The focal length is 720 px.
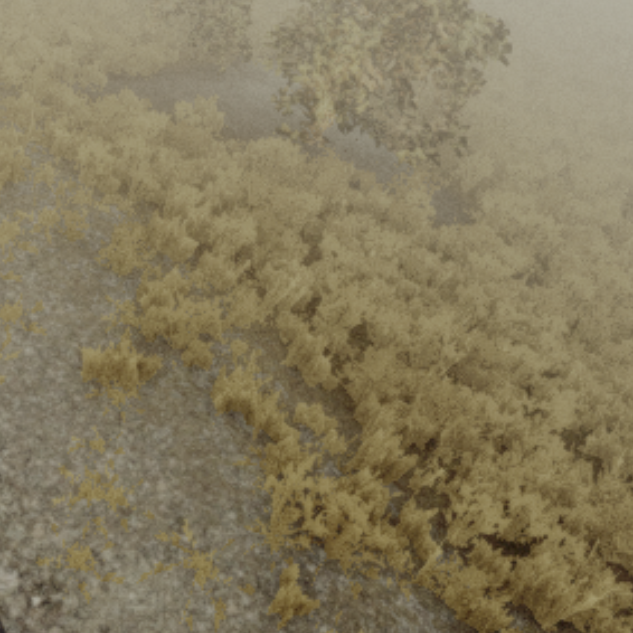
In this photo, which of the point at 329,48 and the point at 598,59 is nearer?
the point at 329,48

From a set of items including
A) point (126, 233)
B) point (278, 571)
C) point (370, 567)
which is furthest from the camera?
point (126, 233)

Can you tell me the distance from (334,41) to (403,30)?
4.84 feet

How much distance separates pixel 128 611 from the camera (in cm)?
477

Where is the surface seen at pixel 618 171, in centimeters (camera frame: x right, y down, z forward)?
(545, -281, 1424)

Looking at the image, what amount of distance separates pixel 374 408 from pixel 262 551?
6.76ft

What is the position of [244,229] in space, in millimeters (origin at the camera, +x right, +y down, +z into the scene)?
(-851, -1020, 8085)

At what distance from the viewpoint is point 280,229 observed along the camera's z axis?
27.3 feet

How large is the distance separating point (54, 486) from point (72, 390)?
3.07 feet

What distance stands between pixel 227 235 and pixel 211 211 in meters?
0.77

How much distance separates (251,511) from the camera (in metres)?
5.74

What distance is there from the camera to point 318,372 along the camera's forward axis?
7.18m

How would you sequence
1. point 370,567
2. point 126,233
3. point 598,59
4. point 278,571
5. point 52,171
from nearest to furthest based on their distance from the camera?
point 278,571 → point 370,567 → point 126,233 → point 52,171 → point 598,59

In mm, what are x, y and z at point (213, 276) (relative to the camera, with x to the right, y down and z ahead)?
(-1162, -466, 7777)

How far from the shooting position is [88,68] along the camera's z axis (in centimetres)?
1037

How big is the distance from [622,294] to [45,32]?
9362mm

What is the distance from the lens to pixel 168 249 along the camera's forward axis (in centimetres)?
776

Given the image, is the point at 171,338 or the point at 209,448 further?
the point at 171,338

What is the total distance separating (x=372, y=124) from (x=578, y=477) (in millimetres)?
6695

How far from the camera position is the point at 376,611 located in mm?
5577

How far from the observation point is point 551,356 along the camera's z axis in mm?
8936

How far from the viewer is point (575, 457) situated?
26.7 ft

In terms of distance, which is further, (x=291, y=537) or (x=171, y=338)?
(x=171, y=338)
